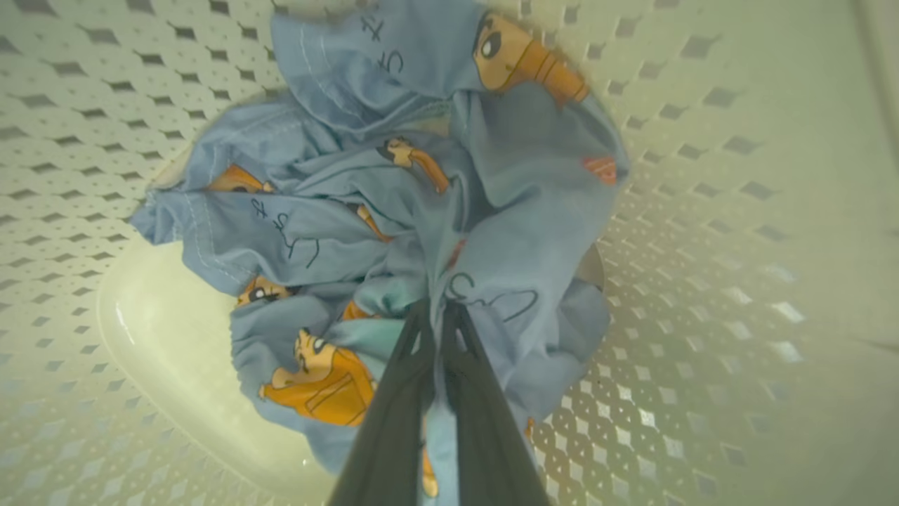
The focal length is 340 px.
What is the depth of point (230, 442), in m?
0.206
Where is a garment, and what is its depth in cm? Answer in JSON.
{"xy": [348, 215], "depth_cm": 14.8}
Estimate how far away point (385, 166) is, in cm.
13.6
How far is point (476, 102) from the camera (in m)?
0.123
